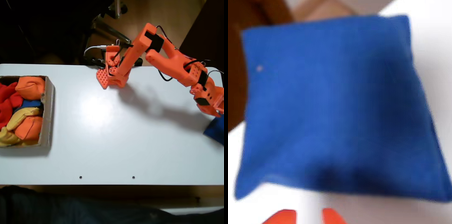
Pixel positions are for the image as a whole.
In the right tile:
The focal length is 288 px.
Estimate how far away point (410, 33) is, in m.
0.154
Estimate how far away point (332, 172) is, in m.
0.135
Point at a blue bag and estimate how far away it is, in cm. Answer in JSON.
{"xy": [338, 107], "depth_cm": 14.4}
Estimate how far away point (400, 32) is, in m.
0.153
